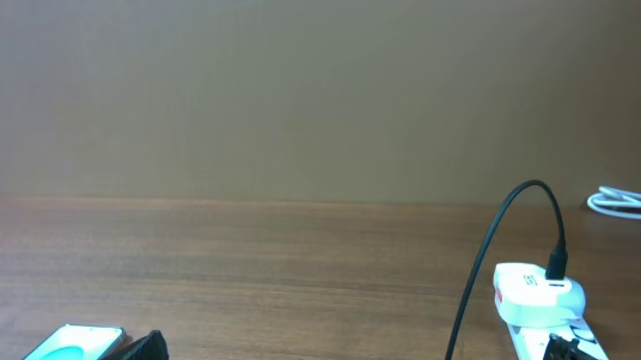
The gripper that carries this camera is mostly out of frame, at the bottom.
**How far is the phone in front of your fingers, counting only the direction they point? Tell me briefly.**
19.1 centimetres in the pointing direction.

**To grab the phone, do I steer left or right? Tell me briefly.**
I'm going with left.

